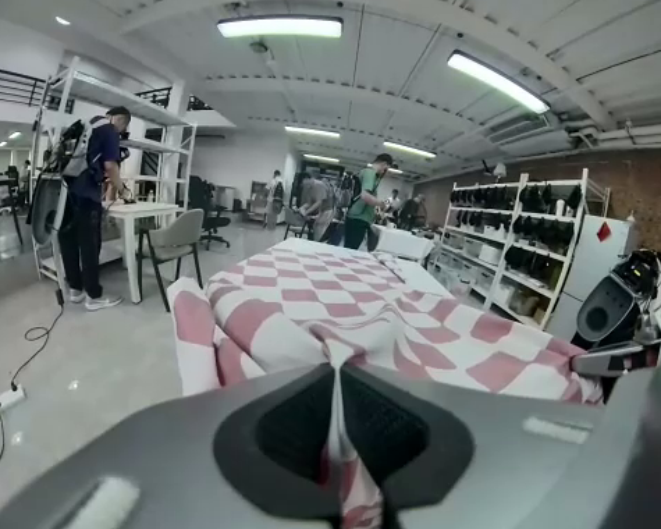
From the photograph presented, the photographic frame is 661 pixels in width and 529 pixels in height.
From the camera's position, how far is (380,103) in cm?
297.6

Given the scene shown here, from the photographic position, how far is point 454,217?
162.50 inches

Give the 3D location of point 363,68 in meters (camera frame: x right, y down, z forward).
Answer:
(0.442, -2.692, 2.211)

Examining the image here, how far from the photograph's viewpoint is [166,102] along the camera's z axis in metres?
4.296

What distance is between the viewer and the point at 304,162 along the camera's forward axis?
213.35 inches

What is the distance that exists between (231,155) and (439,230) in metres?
5.972

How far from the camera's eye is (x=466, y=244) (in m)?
3.375

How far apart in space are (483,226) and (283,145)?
4.944m

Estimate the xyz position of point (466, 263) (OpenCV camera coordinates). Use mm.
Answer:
(2459, -5, 3363)

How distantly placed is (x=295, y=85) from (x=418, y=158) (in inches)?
143.30

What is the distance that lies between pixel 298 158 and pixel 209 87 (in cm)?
292.7

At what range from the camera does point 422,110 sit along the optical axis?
2869 mm

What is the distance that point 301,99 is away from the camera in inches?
132.44

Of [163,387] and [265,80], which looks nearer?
[163,387]

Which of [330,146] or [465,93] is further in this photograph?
[330,146]

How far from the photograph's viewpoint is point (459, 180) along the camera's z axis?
4757 millimetres

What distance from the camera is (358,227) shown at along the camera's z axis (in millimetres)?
2275

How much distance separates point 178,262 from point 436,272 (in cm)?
444.6

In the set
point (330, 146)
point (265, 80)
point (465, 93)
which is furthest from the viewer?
point (330, 146)

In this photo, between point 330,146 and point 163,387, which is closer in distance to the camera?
point 163,387

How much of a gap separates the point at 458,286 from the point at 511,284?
0.819 meters

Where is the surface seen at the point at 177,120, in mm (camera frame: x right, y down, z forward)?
(-2142, -1988, 2178)

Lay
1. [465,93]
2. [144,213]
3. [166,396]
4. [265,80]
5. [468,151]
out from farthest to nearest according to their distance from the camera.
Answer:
[468,151], [265,80], [465,93], [144,213], [166,396]
